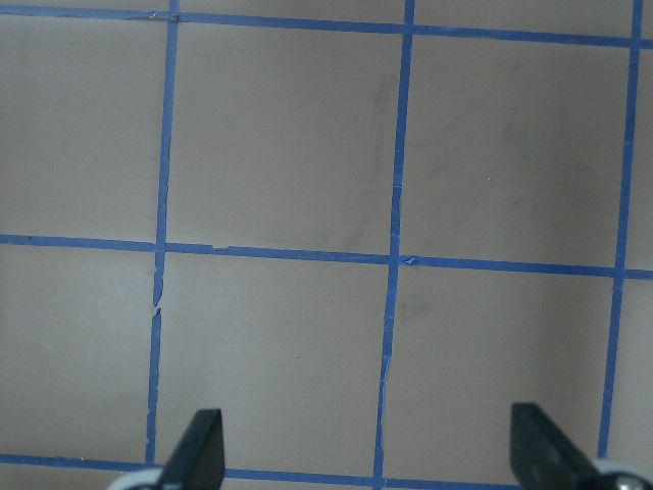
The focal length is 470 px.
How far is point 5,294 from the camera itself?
0.497 m

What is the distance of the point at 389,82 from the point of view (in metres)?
0.488

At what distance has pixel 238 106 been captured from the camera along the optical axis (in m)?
0.489

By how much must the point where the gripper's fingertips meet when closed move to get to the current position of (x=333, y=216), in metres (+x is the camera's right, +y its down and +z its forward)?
(-0.007, -0.089, 0.333)

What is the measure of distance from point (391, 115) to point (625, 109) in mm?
243

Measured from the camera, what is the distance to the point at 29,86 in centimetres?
48.8

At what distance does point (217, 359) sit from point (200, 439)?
1.278ft

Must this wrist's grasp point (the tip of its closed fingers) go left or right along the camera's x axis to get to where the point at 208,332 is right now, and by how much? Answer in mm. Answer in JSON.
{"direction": "left", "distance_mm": 137}

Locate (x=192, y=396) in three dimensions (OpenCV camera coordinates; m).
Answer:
(-0.143, 0.159, 0.501)

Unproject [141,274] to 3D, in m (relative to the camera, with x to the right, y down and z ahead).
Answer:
(-0.195, 0.029, 0.496)

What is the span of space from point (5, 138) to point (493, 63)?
511mm

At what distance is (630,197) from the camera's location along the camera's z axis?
492 mm

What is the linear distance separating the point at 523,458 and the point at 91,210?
1.571 ft

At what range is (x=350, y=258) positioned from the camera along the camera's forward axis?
0.495 m

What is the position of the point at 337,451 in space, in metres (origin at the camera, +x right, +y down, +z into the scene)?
(0.010, 0.218, 0.503)

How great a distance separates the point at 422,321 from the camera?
0.498 m

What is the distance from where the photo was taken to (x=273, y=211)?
0.494 metres

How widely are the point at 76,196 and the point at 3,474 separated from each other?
30.9 cm

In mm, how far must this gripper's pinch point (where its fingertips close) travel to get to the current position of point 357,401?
357

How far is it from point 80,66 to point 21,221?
0.563 ft

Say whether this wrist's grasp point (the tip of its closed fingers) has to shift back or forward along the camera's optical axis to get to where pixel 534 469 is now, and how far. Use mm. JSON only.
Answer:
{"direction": "back", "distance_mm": 32}

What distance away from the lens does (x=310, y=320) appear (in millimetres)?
498
